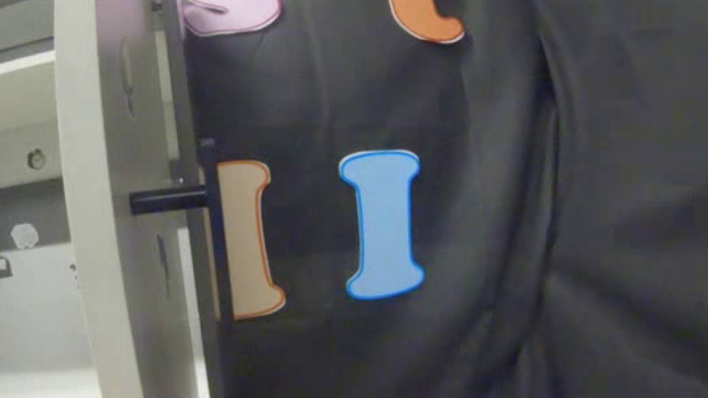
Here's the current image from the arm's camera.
<question>Work out how far the surface at (369,300) is from the camera's viewpoint. No need to be exact.</question>
<answer>0.76 metres, roughly.</answer>
<question>Determine whether the surface at (538,229) or the surface at (282,208) is closer to the camera.</question>
<answer>The surface at (282,208) is nearer the lens.</answer>
<question>distance camera the surface at (91,382)
No need to be exact.</question>
<answer>0.42 metres, roughly.</answer>
<question>Roughly how far is the surface at (91,382) from the surface at (369,129) in the actual scene? No need to be exact.</question>
<answer>0.62 metres</answer>
<question>what's the real distance the surface at (96,101) to the surface at (410,107)
No need to be exact.</question>
<answer>About 0.69 metres, straight-line.</answer>
<question>what's the gap in depth from the surface at (96,101) to the surface at (410,107)
No need to be exact.</question>
<answer>Depth difference is 0.64 metres.</answer>
<question>The surface at (369,129) — depth? No need to be exact.</question>
<answer>0.73 metres.</answer>
<question>Find the distance between the surface at (538,229) and the surface at (369,300). No need to be exact.</question>
<answer>About 0.41 metres apart.</answer>
